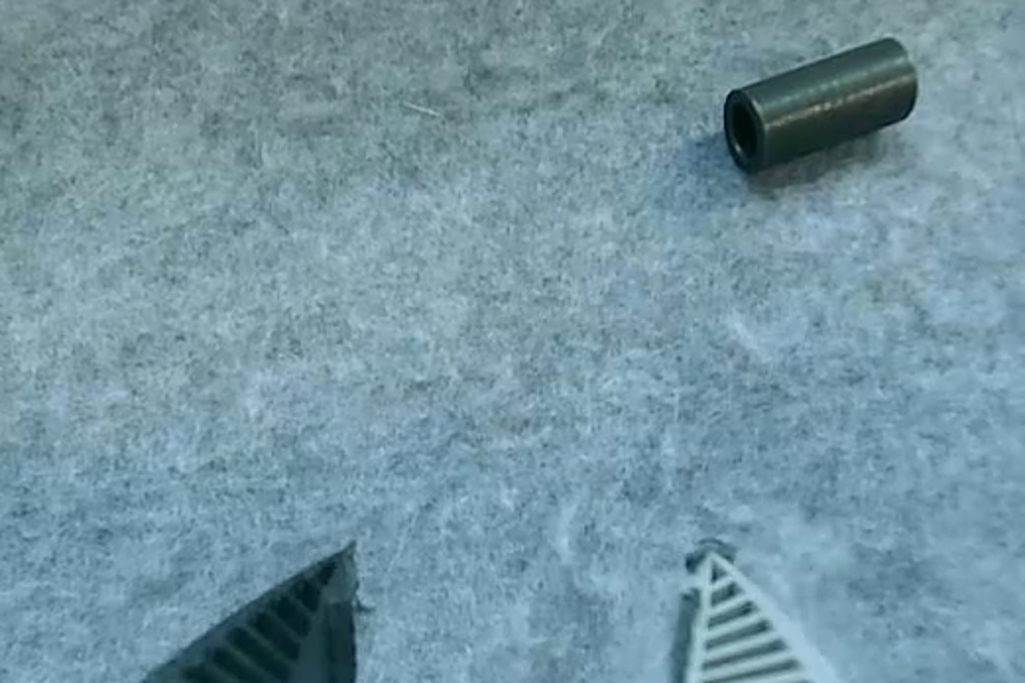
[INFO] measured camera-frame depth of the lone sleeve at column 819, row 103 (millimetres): 184
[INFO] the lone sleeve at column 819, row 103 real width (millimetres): 17
